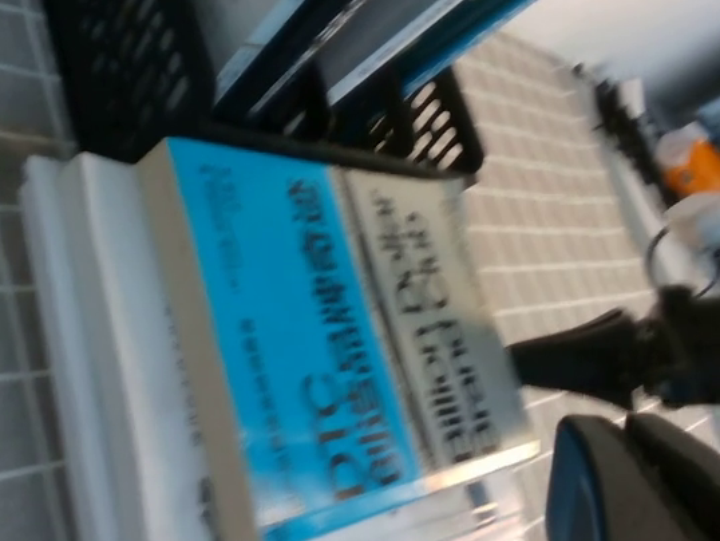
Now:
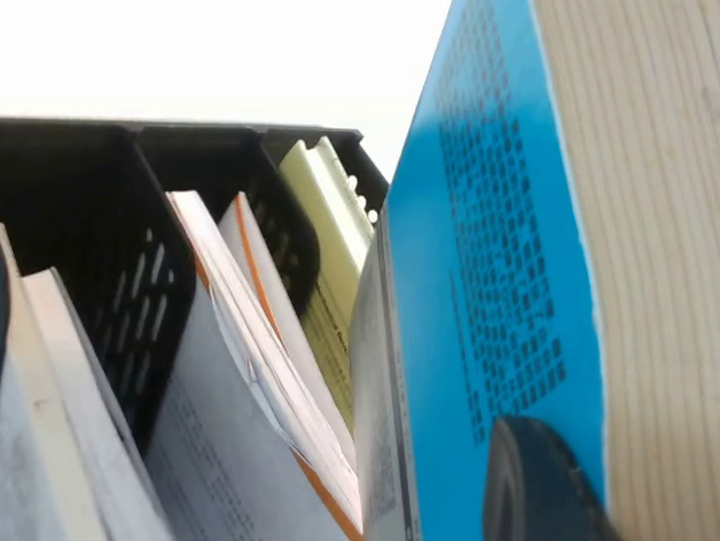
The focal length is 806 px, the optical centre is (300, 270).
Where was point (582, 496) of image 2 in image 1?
on the gripper
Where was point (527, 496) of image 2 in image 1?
on the gripper
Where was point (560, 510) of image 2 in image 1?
on the gripper
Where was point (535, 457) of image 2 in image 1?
on the gripper
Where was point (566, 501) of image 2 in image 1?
on the gripper
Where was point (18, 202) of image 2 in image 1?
out of view
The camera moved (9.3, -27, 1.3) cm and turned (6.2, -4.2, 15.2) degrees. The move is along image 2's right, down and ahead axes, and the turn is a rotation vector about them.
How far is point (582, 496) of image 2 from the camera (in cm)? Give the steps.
Match in image 1: it moves with the camera, so can't triangulate
Depth by eye ~ 8.6 cm
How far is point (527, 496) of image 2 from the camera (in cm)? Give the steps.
Match in image 1: it moves with the camera, so can't triangulate
Depth by eye ~ 8.6 cm
